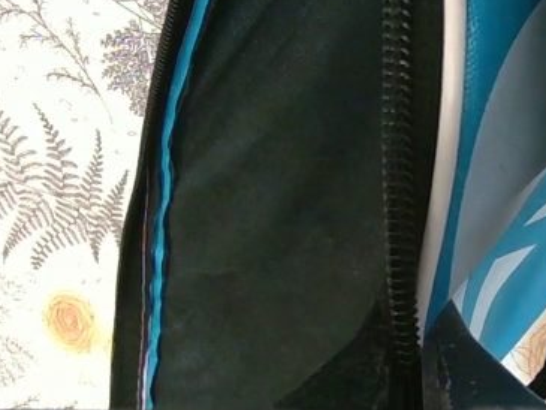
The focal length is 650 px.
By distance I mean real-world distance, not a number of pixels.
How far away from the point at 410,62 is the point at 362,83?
0.718 ft

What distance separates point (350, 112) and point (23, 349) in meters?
0.263

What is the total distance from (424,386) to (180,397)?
1.098 ft

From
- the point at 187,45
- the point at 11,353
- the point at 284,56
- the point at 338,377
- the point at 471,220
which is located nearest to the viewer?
the point at 338,377

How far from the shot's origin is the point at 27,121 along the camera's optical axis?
0.405 m

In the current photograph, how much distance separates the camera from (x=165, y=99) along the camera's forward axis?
36.6 centimetres

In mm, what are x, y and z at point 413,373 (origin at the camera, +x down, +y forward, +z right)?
(25, 92, 20)

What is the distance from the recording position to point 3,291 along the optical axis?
0.438 metres

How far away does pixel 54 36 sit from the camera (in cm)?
38.6

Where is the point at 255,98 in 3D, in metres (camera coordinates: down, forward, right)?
(-0.055, 0.343, -0.007)

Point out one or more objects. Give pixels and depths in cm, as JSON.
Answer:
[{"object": "zipper", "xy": [397, 118], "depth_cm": 10.0}]

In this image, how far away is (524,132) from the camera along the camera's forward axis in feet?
0.379

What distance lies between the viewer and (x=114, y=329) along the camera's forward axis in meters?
0.403

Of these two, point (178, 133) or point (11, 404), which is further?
point (11, 404)

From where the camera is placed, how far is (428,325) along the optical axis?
0.351 feet

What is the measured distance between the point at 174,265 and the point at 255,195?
6.8 centimetres

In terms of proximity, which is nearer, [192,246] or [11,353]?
[192,246]

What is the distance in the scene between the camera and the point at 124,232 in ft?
1.261
